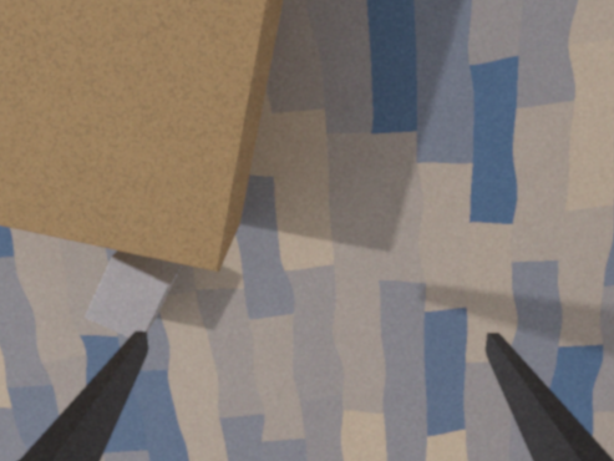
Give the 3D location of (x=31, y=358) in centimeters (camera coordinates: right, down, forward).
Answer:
(-12.1, 5.6, 24.8)

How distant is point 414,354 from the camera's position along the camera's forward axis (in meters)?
0.243

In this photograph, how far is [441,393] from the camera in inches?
9.80

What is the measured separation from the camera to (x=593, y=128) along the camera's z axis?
0.211 m

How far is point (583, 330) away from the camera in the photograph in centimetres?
23.8

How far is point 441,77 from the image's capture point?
0.679 ft

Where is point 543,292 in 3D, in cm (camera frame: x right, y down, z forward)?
(9.8, 2.5, 23.3)

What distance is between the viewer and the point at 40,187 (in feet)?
0.560

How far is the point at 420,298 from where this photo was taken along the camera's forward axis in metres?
0.235

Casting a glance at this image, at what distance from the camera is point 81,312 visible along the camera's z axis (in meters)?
0.240

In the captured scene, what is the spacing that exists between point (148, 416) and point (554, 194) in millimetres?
198

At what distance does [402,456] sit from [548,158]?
0.147m

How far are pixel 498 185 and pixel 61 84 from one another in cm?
15.8

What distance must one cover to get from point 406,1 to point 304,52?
0.040 metres
